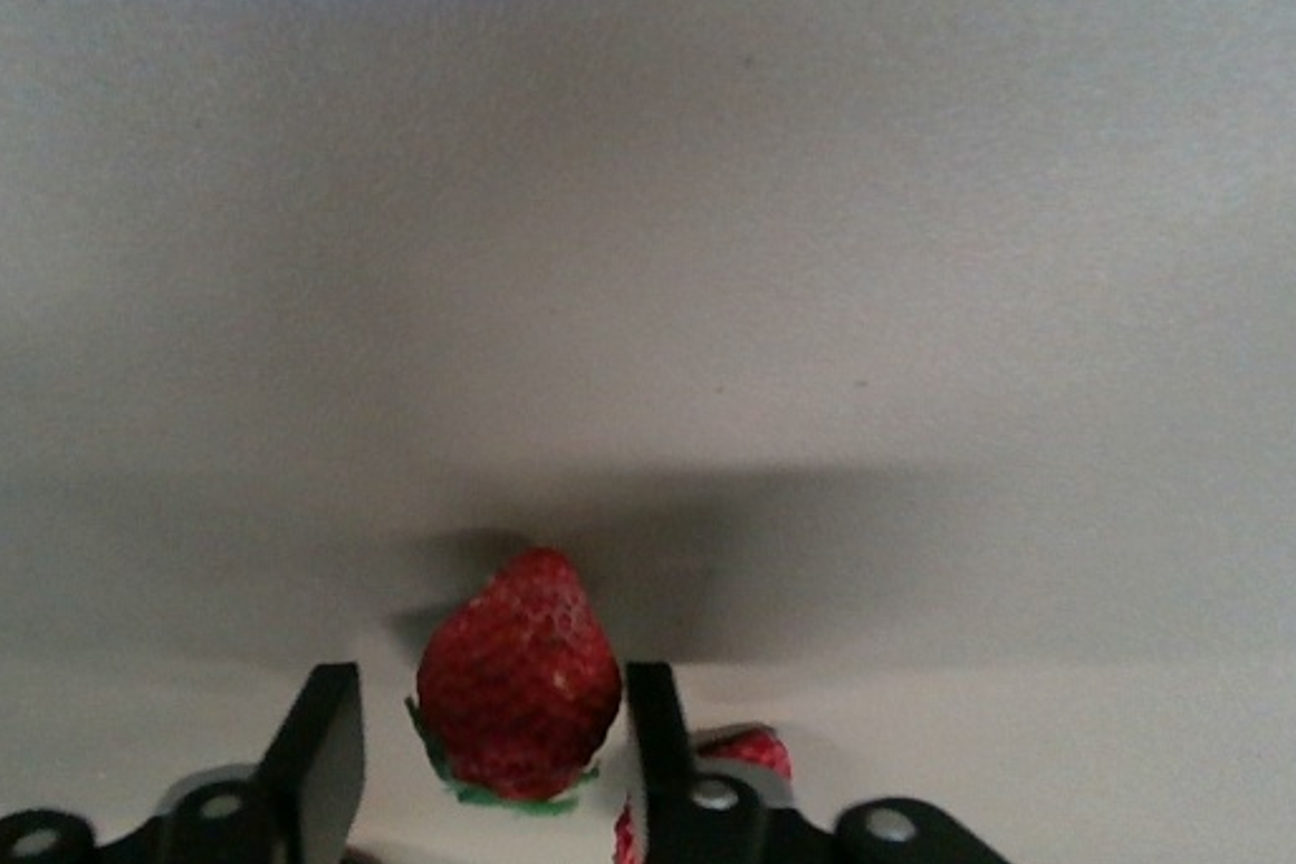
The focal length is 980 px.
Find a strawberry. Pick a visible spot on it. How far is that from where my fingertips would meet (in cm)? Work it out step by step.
Where the fingertips would meet: at (492, 713), depth ≈ 16.4 cm
Strawberry: at (519, 688), depth ≈ 13.9 cm
Ahead = object depth − fingertip depth = 13.9 − 16.4 = -2.5 cm
Right of the fingertips ≈ 0.5 cm
Down from the fingertips ≈ -1.3 cm
Total distance = √(ahead² + right² + down²) = √((-2.5)² + 0.5² + (-1.3)²) = 2.9 cm
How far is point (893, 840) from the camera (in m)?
0.104
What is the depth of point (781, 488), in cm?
14.2
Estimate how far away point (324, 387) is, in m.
0.137
